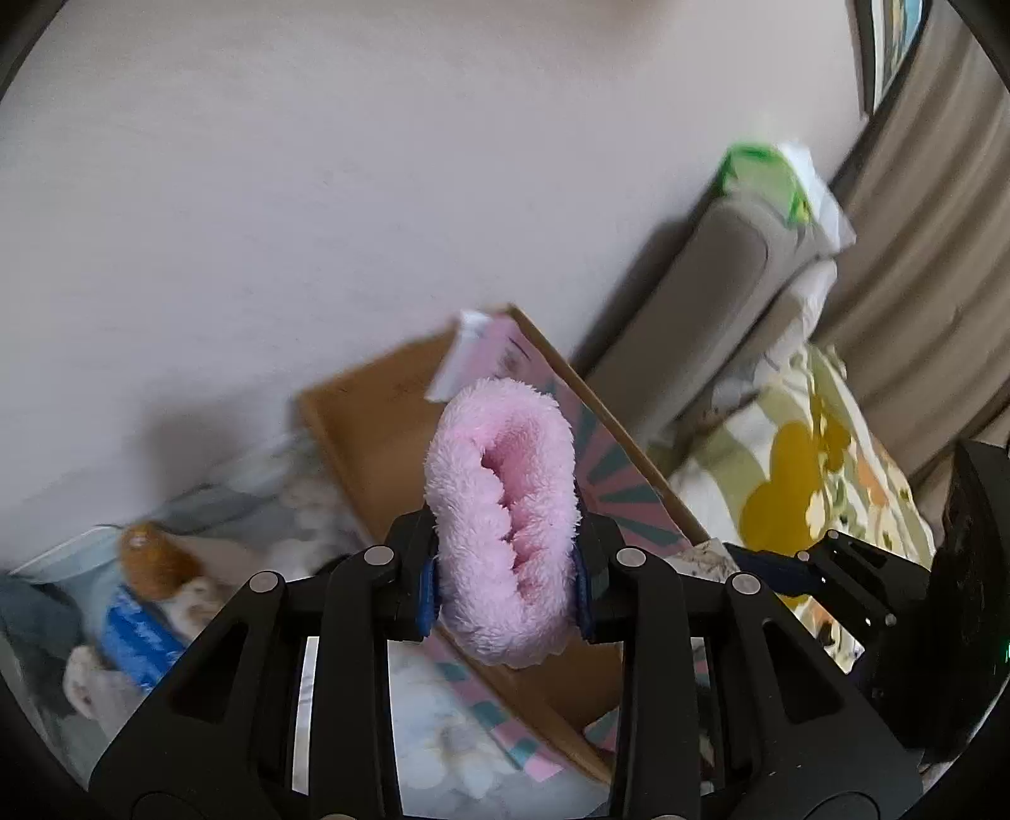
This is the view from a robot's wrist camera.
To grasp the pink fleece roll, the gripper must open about 0.035 metres.
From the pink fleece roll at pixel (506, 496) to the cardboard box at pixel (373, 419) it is 0.214 metres.
